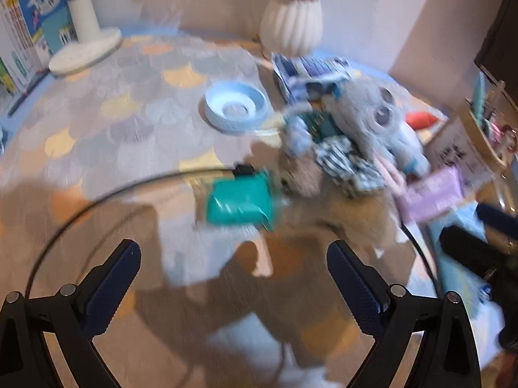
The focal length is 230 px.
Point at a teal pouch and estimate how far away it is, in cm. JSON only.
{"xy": [242, 200], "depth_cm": 17.6}
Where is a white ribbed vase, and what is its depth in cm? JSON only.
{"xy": [291, 27], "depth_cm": 25.3}
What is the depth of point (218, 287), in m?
0.168
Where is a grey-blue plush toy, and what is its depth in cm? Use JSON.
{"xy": [364, 109], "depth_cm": 16.4}
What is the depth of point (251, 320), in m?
0.156
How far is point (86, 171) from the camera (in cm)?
20.7
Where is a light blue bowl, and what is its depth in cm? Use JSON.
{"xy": [233, 106], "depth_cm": 26.1}
